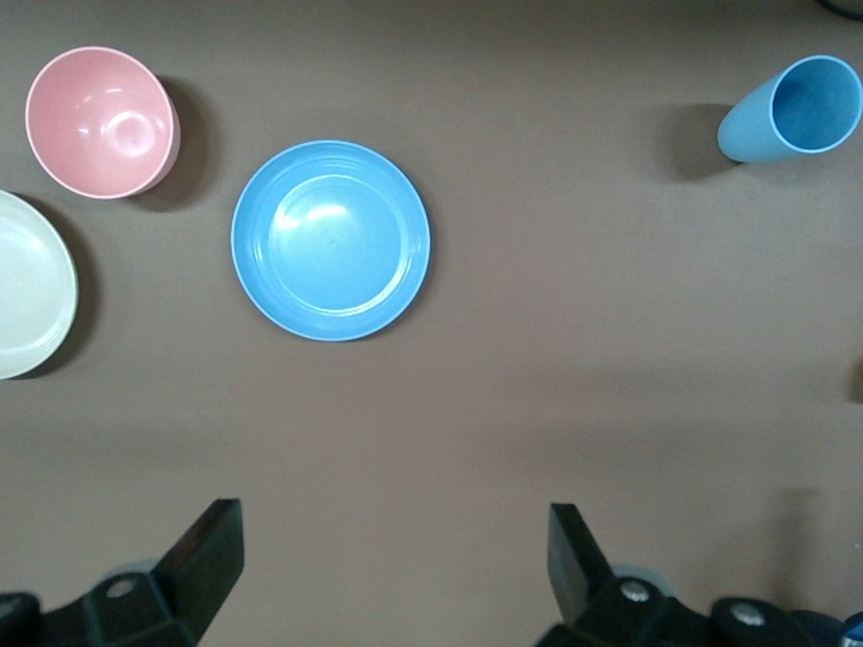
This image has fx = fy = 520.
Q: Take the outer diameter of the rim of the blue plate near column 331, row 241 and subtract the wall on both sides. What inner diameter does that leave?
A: 0.189 m
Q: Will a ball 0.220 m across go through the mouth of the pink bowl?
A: no
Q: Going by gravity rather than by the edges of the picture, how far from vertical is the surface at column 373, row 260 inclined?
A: 89 deg
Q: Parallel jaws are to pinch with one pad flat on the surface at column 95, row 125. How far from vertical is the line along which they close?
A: 25 deg
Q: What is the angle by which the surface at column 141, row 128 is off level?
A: 9 deg
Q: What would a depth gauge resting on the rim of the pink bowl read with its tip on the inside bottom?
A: 0.043 m
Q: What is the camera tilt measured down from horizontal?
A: 84 deg
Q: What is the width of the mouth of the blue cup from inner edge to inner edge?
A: 0.073 m
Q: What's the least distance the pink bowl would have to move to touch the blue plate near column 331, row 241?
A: 0.060 m
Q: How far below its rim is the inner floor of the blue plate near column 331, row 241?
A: 0.014 m
